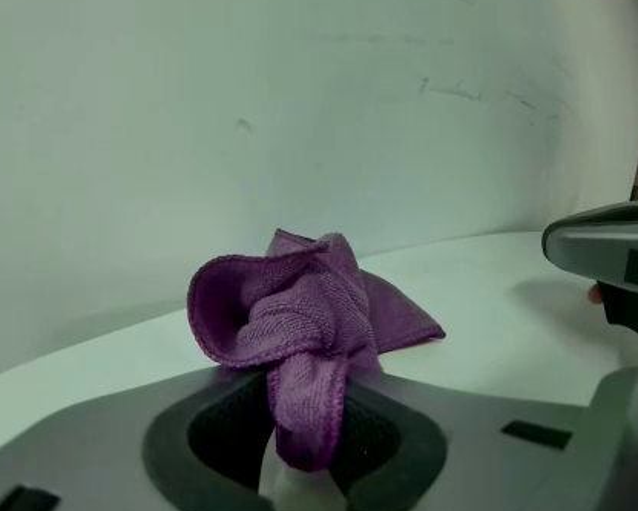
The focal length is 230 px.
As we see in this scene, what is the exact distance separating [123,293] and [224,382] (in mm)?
177

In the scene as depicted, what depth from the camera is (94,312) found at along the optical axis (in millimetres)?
165

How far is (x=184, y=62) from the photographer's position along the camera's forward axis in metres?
0.109

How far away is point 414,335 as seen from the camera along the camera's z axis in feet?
0.492

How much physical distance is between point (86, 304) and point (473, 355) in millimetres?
330

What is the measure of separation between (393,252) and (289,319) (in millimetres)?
172

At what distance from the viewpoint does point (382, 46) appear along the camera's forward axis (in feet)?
0.477

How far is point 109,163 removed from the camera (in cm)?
12.0

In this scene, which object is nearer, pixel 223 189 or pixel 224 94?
pixel 224 94

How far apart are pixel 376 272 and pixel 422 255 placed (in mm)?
64

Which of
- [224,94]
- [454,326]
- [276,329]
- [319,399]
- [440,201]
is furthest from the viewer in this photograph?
[440,201]

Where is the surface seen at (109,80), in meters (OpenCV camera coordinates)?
(-0.138, -0.121, 0.094)

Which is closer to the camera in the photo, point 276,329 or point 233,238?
point 276,329

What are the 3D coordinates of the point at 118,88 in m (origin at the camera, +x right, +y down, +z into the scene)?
(-0.133, -0.116, 0.099)

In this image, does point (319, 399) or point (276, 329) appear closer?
point (319, 399)

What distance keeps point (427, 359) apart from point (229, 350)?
0.380ft

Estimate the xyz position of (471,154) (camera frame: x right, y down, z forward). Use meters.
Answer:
(0.170, -0.108, 0.223)

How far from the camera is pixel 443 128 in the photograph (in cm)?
19.8

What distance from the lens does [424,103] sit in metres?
0.179

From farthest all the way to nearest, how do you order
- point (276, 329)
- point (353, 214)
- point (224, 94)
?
point (353, 214), point (224, 94), point (276, 329)

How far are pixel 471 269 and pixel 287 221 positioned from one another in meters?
0.186

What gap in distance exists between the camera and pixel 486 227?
291 mm

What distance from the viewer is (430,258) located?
0.231 m
